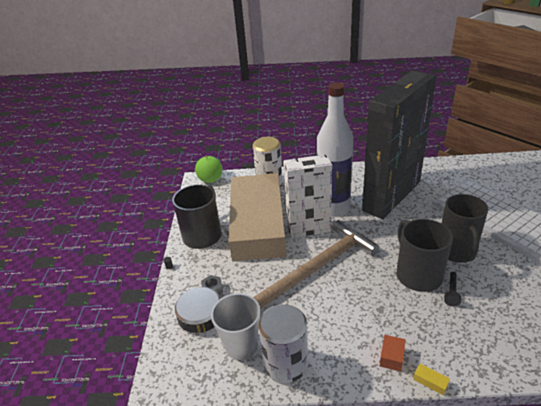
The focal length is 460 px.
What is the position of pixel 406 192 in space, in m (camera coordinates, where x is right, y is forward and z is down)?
(0.322, 1.095, -0.026)

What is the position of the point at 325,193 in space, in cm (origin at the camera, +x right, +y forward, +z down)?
(11.3, 95.3, -1.9)

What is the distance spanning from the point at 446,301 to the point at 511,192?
1.340ft

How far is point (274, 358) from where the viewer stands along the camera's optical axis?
702mm

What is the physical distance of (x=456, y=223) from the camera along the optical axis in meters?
0.87

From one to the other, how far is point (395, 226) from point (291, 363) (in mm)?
441

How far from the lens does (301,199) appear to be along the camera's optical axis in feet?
3.12

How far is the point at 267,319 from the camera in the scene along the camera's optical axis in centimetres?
70.7

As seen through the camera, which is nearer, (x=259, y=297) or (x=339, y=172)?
(x=259, y=297)

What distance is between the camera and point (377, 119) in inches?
35.89

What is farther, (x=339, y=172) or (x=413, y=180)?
(x=413, y=180)

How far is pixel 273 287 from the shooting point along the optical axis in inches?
34.27

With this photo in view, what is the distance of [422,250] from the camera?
80.9cm

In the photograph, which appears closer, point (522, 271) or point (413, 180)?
point (522, 271)

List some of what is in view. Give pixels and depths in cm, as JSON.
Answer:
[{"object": "can", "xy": [268, 157], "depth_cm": 109.2}, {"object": "bolt", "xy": [452, 294], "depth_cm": 82.4}, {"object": "keyboard", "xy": [527, 230], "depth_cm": 95.7}, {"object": "bottle", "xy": [337, 151], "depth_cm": 95.3}]

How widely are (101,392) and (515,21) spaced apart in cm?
211.6

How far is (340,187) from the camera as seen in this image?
100.9 cm

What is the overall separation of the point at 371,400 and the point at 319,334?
0.14 meters
